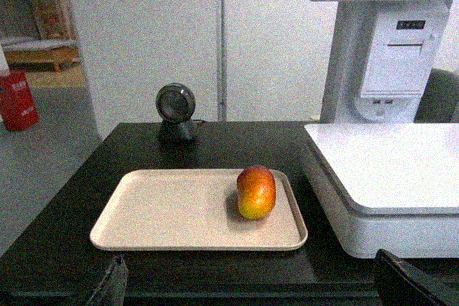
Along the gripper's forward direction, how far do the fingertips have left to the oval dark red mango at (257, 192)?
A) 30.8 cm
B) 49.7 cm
A

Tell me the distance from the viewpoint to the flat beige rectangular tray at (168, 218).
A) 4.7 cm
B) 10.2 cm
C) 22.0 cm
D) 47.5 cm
D

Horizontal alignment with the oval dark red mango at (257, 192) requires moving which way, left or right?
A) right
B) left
A

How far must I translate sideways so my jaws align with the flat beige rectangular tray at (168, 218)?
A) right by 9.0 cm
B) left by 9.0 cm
B

